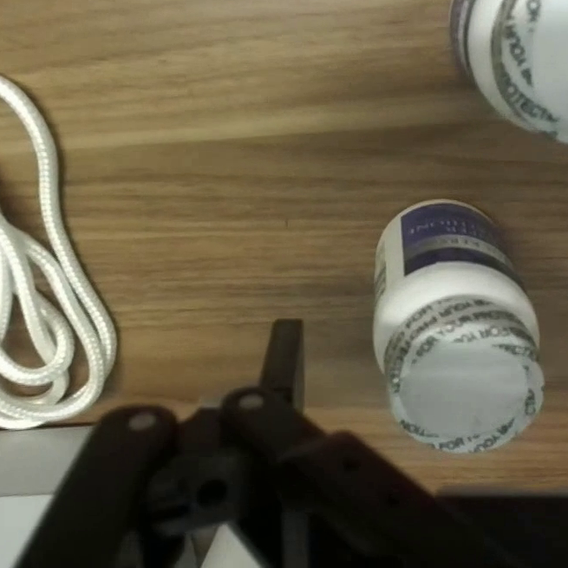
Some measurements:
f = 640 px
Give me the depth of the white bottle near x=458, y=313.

15.5 cm.

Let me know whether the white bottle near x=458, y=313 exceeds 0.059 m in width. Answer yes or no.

no

